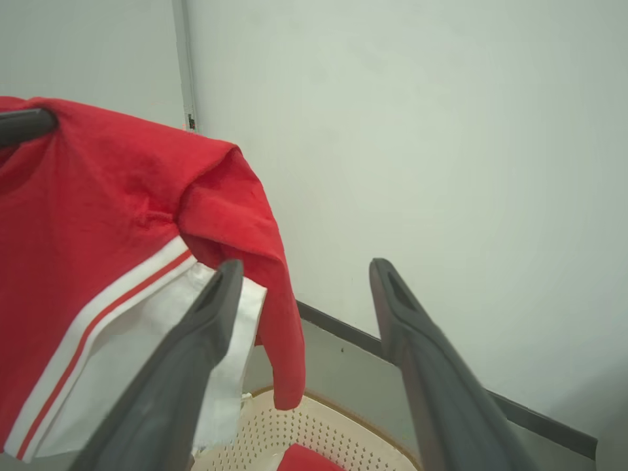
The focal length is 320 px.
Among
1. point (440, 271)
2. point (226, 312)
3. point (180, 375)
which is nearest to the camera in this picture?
point (180, 375)

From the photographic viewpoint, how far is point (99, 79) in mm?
647

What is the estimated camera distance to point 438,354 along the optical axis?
0.230 feet

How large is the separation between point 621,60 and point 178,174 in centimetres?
51.5

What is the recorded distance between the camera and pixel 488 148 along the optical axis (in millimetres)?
486

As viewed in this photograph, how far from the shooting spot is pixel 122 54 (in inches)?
26.43

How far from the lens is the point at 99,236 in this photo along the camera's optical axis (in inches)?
6.49

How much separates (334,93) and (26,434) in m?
0.618

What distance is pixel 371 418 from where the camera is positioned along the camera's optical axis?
23.24 inches

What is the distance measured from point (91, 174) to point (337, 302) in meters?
0.661

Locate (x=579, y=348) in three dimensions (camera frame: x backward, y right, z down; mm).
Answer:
(-483, 436, 185)

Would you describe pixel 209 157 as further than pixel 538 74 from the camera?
No

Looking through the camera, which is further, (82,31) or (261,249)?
(82,31)

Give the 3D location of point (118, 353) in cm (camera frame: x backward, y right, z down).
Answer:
(-16.7, -10.6, 6.4)

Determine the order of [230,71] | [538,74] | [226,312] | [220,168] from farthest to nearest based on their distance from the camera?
[230,71] > [538,74] > [220,168] > [226,312]

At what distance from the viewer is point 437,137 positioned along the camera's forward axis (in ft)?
1.723

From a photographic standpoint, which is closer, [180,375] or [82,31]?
[180,375]

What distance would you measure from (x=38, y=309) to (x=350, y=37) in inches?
22.96

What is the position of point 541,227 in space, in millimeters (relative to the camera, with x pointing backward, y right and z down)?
(-471, 347, -13)

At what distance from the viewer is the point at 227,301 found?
0.301 feet

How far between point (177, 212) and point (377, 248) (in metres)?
0.528

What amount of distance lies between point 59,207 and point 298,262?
658mm

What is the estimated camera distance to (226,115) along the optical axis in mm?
796
